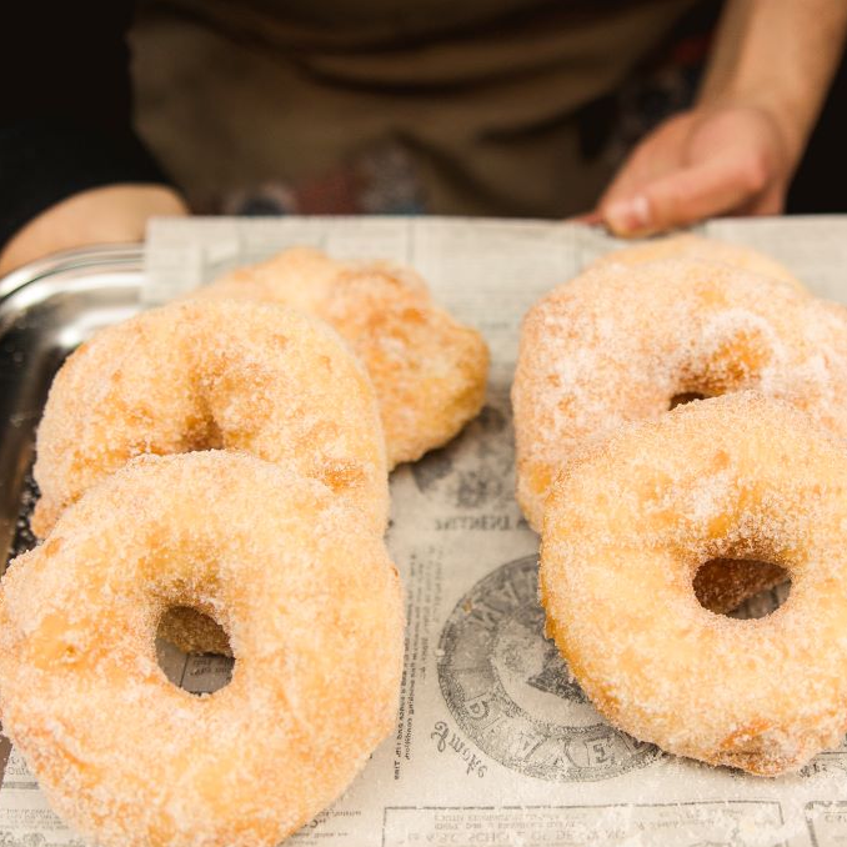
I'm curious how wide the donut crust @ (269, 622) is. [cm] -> About 10.4 centimetres.
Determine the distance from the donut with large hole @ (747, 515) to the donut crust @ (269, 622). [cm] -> About 12.6 centimetres.
